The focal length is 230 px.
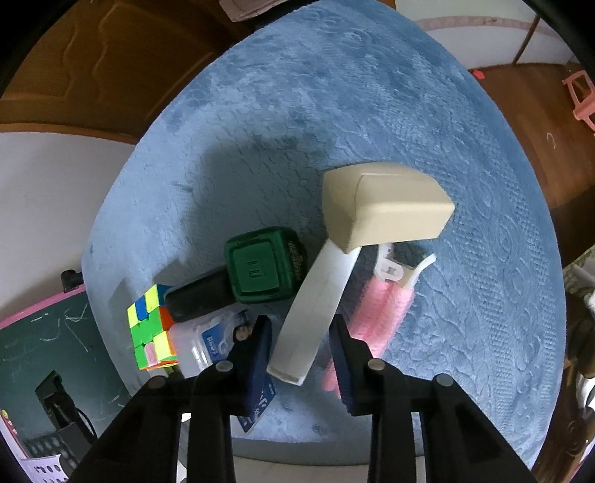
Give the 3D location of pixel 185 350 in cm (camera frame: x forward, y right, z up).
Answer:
(12.1, -7.0, -5.4)

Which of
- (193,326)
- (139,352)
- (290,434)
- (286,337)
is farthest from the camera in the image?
(290,434)

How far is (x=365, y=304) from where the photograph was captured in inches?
4.63

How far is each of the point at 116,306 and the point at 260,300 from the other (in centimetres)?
30.4

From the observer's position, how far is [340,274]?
0.103 meters

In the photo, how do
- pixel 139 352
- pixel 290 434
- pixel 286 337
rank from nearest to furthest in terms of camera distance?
pixel 286 337
pixel 139 352
pixel 290 434

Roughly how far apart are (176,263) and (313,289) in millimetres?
152

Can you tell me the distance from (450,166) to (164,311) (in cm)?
20.5

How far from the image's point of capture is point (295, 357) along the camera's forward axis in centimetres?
9.6

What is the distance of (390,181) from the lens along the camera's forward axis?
0.090 meters

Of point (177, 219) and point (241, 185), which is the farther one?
point (177, 219)

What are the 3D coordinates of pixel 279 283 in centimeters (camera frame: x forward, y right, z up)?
(11.3, -1.1, -1.0)

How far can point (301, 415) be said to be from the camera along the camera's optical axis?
167 mm

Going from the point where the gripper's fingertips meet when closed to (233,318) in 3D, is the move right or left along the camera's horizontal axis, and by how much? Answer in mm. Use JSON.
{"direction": "left", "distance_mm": 46}

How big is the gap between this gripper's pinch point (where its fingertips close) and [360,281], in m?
0.043

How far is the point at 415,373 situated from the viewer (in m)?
0.128

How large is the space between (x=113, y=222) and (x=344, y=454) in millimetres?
393

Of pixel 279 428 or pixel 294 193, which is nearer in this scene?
pixel 294 193

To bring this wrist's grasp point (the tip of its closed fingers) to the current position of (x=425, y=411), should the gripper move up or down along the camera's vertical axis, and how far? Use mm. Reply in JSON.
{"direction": "down", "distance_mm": 17}

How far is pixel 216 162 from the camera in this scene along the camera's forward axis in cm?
16.2

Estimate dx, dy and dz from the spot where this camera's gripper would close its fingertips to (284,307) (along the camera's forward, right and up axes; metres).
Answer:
(0.027, -0.013, 0.006)

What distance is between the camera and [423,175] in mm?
98

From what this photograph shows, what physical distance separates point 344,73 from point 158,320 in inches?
8.42

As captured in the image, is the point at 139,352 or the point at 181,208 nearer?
the point at 139,352

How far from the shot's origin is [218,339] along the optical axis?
12.7 centimetres

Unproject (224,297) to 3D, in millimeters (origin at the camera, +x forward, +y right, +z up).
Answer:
(131, -46, -21)

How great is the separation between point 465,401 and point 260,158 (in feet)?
0.575
